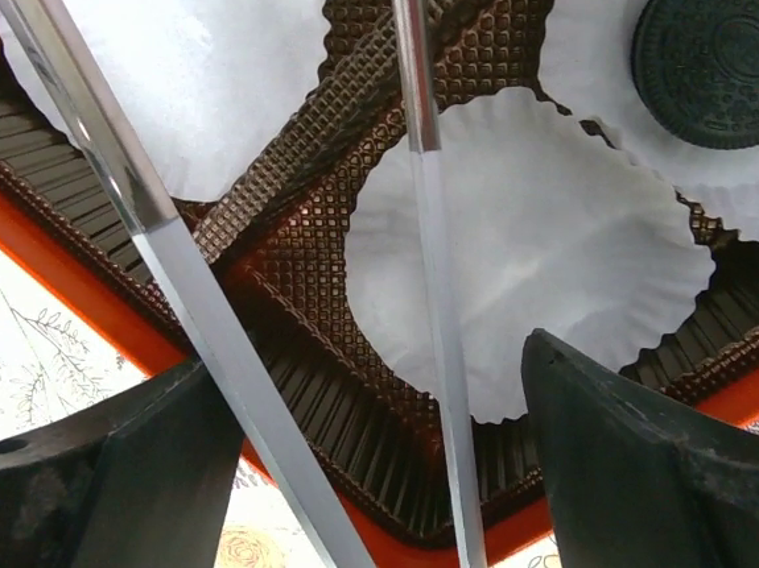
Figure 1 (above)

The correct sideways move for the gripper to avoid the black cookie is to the left.
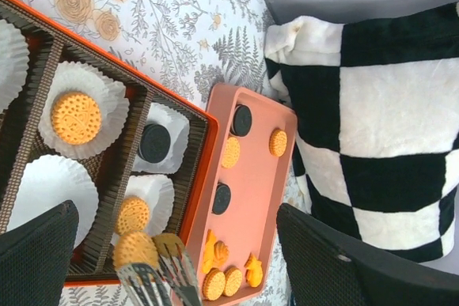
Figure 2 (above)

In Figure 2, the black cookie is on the left.
